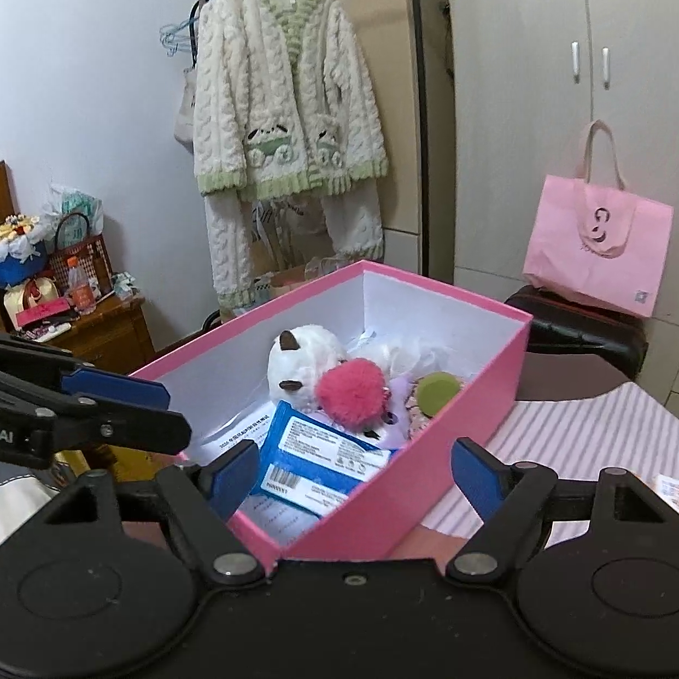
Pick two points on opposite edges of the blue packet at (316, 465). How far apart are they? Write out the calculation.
True size ≈ 6.8 cm
Edges: (297, 507), (334, 430)
Size in pixels = sqrt((334 - 297)^2 + (507 - 430)^2) = 85 px
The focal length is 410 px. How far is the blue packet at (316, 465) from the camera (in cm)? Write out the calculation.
Depth = focal length * true size / size in pixels = 410 * 6.8 / 85 = 32.8 cm
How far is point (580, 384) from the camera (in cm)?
42.8
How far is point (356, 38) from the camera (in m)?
0.92
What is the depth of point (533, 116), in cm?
77.8
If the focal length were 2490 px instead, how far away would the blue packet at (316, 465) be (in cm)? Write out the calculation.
Depth = focal length * true size / size in pixels = 2490 * 6.8 / 85 = 199.2 cm
